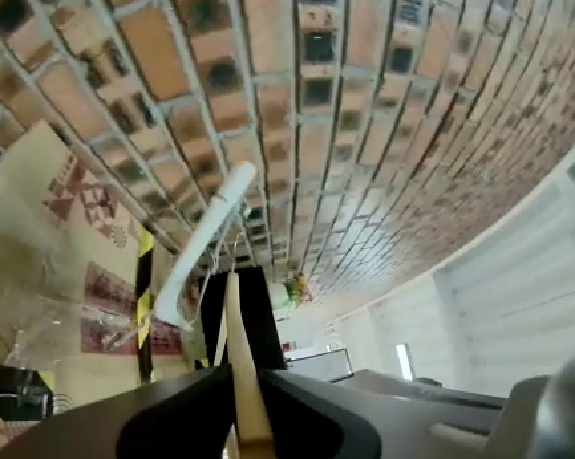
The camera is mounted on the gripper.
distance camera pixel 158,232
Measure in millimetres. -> Estimated at 398 millimetres.
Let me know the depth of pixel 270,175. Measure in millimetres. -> Around 378 millimetres.
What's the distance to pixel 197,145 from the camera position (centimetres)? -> Estimated at 27.9 centimetres.
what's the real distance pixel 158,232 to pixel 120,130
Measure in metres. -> roughly 0.251 metres
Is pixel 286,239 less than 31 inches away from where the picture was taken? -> Yes
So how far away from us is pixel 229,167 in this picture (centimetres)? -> 33.4 centimetres, roughly.
